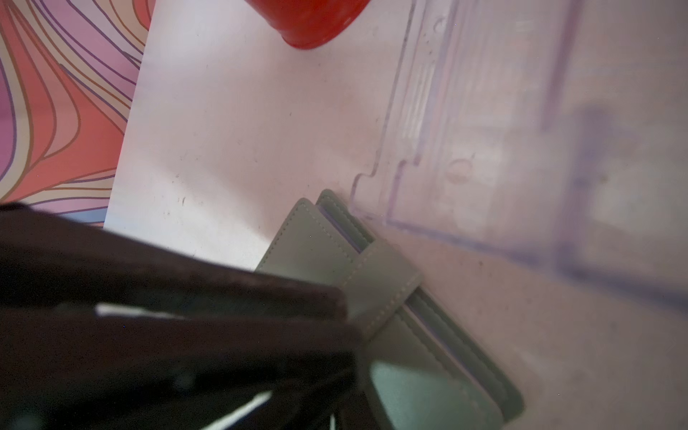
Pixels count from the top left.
Estimate the camera's range to pixel <135, 105>.
(A) 24.4cm
(B) 63.7cm
(C) 15.1cm
(D) 39.4cm
Answer: (D)
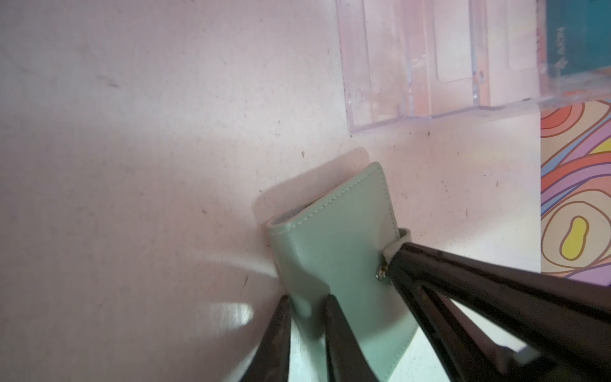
Estimate the camera's range to pixel <163, 166>.
(A) 10.4cm
(B) 7.1cm
Answer: (B)
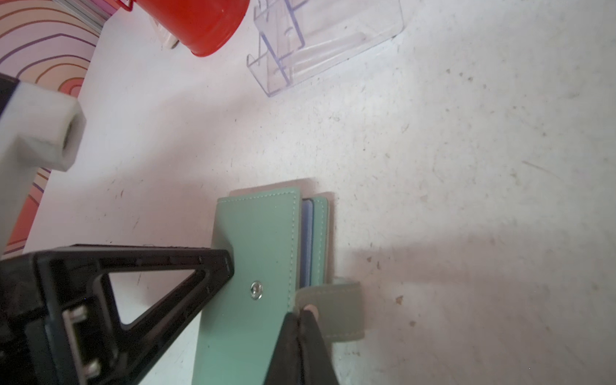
Estimate the camera's range to pixel <88, 350>.
(A) 9.4cm
(B) 19.9cm
Answer: (A)
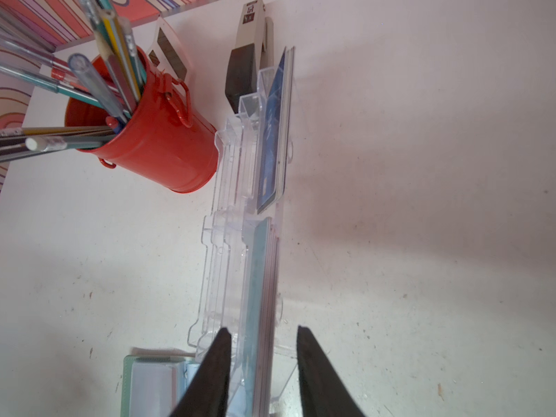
Estimate the camera's range to pixel <139, 201>.
(A) 29.6cm
(B) 15.8cm
(C) 8.5cm
Answer: (A)
